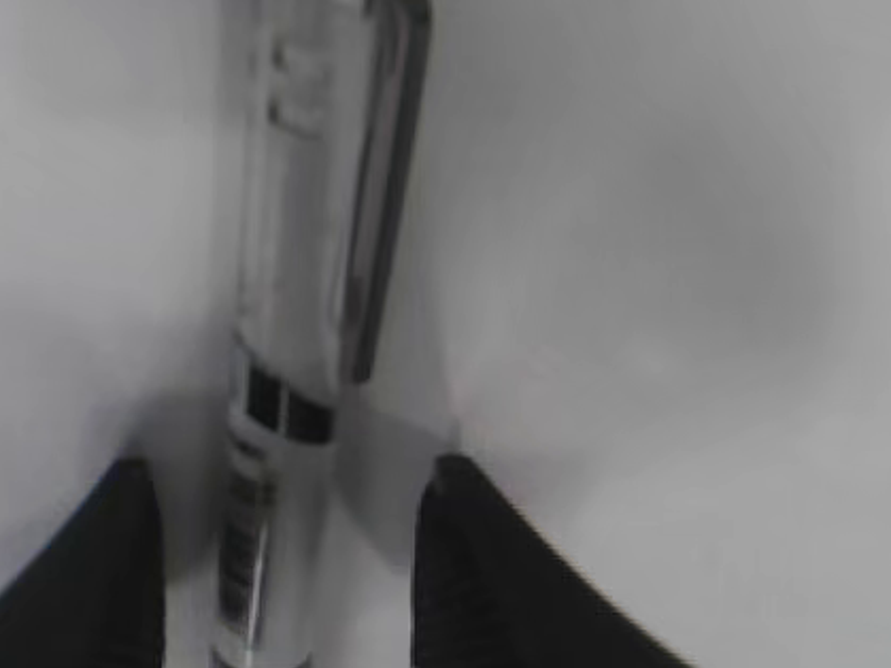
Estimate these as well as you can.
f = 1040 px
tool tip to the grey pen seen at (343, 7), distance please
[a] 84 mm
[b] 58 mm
b
